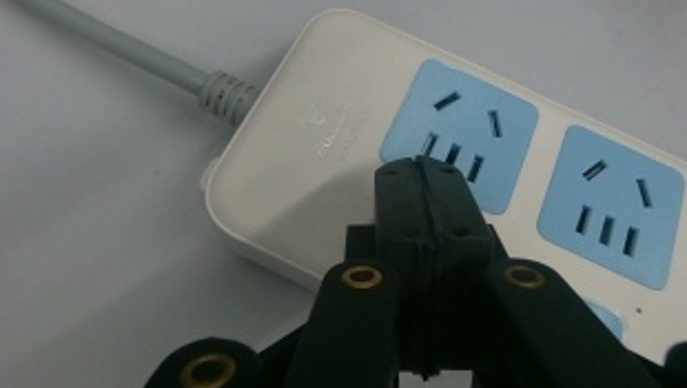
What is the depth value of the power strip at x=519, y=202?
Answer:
Approx. 116 mm.
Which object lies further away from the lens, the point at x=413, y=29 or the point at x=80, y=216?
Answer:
The point at x=413, y=29.
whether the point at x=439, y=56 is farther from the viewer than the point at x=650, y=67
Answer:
Nope.
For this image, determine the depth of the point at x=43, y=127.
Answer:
Approx. 145 mm.
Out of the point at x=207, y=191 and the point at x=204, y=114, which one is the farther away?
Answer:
The point at x=204, y=114.
